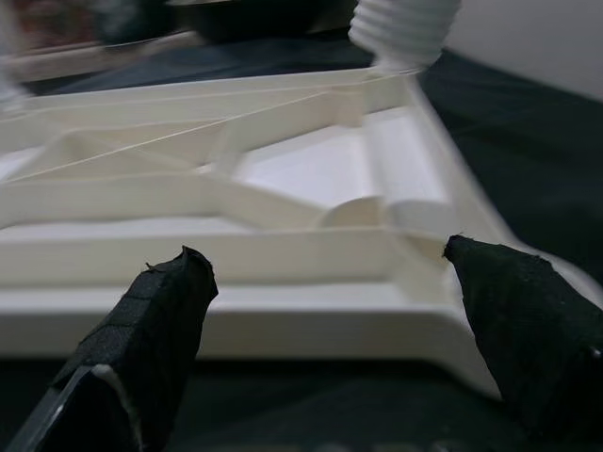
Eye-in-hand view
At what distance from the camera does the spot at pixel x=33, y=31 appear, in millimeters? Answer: Somewhere near 910 mm.
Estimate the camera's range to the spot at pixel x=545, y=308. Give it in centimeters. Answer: It's about 6.8 cm away.
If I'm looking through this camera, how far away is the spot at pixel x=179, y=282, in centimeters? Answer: Somewhere near 8.2 cm.
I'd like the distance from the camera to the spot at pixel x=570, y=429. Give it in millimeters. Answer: About 63 mm.
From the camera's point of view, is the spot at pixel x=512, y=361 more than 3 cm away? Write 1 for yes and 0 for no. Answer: 1
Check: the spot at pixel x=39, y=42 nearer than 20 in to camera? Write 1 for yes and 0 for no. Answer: 0
